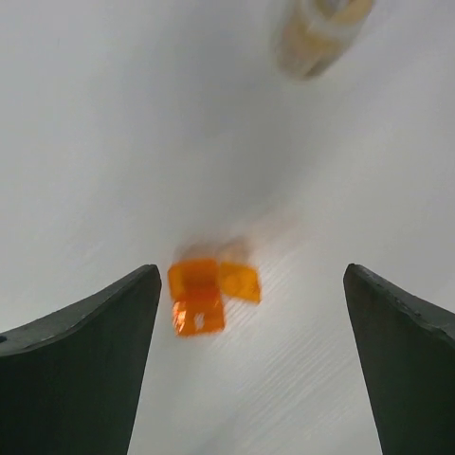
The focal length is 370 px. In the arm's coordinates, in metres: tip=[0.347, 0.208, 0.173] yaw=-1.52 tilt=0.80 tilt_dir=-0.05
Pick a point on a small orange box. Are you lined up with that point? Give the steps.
Small orange box: pixel (238, 279)
Going straight down, the gripper lands at: (235, 231)
Gap right in the picture ≈ 0.000 m
Gap up in the picture ≈ -0.032 m
Picture right, in the arm's axes = (cos(yaw), sin(yaw)) = (cos(-1.52), sin(-1.52)) = (0.051, -0.999)
Picture up, in the arm's axes = (-sin(yaw), cos(yaw)) = (0.999, 0.051)
Move = gap right · picture right + gap up · picture up = 0.000 · (0.051, -0.999) + (-0.032) · (0.999, 0.051) = (-0.032, -0.002) m
New position = tip + move = (0.347, 0.208) + (-0.032, -0.002) = (0.315, 0.206) m
Length of the move = √((-0.032)² + (-0.002)²) = 0.032 m
Lined up (within 0.02 m)? 0.032 ≥ 0.02, so no
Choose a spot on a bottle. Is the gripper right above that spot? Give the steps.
Bottle: pixel (317, 32)
Going straight down, the gripper lands at: (235, 231)
Gap right in the picture ≈ 0.049 m
Gap up in the picture ≈ 0.130 m
Picture right, in the arm's axes = (cos(yaw), sin(yaw)) = (cos(-1.52), sin(-1.52)) = (0.051, -0.999)
Picture up, in the arm's axes = (-sin(yaw), cos(yaw)) = (0.999, 0.051)
Move = gap right · picture right + gap up · picture up = 0.049 · (0.051, -0.999) + 0.130 · (0.999, 0.051) = (0.132, -0.042) m
New position = tip + move = (0.347, 0.208) + (0.132, -0.042) = (0.479, 0.166) m
Length of the move = √(0.132² + (-0.042)²) = 0.139 m
Lined up (within 0.02 m)? 0.139 ≥ 0.02, so no
